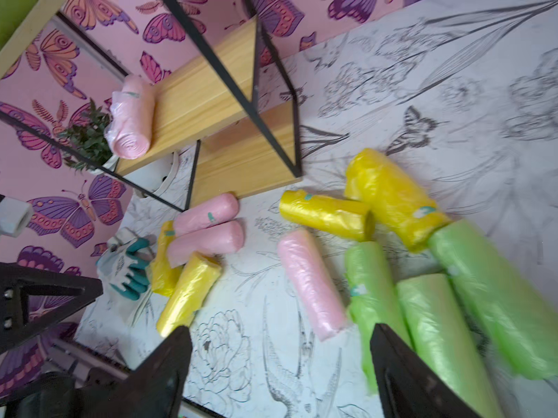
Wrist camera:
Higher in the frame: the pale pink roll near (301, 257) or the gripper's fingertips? the pale pink roll near (301, 257)
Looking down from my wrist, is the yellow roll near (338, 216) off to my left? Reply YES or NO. NO
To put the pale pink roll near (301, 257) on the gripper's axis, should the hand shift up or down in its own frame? down
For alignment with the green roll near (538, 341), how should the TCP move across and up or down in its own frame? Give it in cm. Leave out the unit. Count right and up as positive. [21.3, -9.4]
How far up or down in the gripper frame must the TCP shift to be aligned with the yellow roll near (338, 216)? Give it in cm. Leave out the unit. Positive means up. -6.7
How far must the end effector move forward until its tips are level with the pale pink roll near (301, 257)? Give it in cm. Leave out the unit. 19.7
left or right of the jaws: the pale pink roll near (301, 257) right
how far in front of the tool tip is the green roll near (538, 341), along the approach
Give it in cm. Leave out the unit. 6.6
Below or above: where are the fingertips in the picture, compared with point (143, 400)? above
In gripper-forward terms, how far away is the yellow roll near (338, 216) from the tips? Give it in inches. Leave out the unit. 8.5
